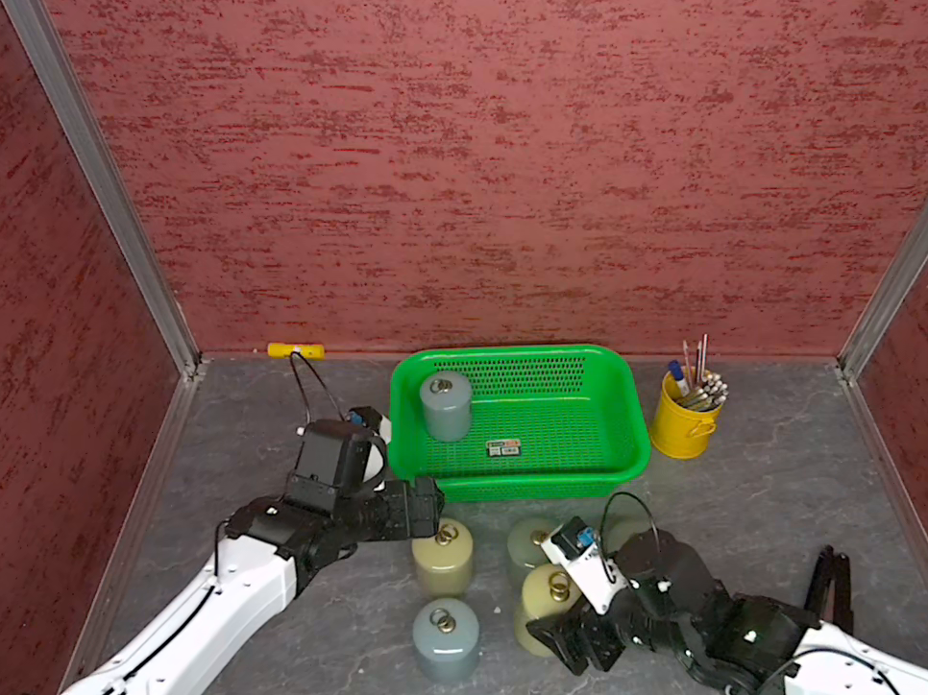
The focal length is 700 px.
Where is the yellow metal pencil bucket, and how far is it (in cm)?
(682, 431), 104.8 cm
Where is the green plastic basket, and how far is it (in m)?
(550, 422), 1.144 m
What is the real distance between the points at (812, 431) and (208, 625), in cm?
98.6
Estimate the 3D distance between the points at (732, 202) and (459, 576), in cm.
67.2
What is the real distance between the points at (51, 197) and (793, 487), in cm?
111.9
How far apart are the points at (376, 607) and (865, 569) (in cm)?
68.7
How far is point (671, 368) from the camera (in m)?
1.058
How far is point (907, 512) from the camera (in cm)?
110.0
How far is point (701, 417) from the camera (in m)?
1.019
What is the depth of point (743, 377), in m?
1.213
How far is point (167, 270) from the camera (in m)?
1.128
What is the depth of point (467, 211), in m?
1.038
